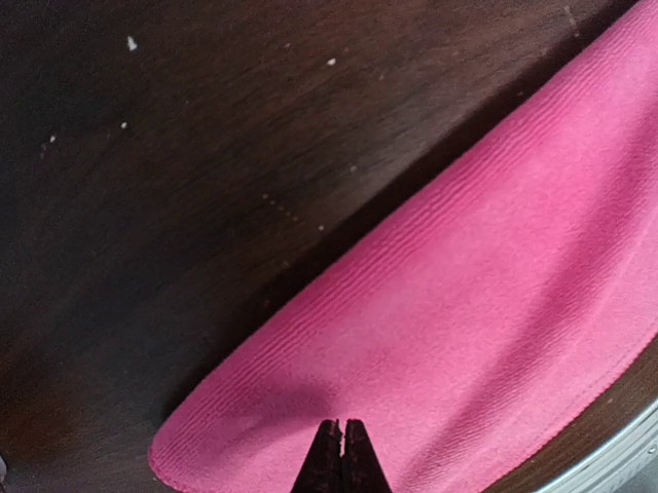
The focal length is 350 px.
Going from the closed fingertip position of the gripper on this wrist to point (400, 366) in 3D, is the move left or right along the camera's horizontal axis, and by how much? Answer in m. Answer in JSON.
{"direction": "right", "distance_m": 0.019}

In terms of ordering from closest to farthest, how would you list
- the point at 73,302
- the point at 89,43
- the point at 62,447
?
the point at 89,43 → the point at 73,302 → the point at 62,447

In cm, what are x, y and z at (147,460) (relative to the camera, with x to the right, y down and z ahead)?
(-7.9, 8.5, 11.2)

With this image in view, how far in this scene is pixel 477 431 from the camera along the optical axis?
4.82 inches

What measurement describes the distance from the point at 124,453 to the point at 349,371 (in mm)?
104

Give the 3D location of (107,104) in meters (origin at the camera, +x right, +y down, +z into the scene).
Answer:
(-0.059, -0.039, 0.069)

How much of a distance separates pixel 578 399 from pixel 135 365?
192 mm

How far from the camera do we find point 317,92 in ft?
0.252

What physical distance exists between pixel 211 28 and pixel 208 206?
4.5 cm

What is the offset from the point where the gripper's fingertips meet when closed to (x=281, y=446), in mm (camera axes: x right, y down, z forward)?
(-21, 14, 15)

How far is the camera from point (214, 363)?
99 mm

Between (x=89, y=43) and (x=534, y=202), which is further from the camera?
(x=534, y=202)

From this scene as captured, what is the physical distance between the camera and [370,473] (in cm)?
6.5

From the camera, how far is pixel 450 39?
7.5cm

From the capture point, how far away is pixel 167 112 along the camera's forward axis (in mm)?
73

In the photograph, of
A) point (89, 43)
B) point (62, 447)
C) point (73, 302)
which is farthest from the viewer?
point (62, 447)

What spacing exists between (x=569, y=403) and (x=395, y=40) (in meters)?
0.169

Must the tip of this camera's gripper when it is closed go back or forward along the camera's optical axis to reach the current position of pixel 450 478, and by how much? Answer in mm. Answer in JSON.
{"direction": "forward", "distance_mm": 40}

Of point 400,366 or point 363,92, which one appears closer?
point 363,92

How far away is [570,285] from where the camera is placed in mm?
105

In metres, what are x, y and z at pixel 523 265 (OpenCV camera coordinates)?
(0.060, 0.003, 0.100)

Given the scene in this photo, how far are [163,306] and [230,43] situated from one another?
73mm

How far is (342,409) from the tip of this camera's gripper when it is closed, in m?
0.013

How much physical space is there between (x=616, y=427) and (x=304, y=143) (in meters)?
0.249

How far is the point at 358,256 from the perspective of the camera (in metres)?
0.090

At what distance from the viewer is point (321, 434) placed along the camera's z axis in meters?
0.081
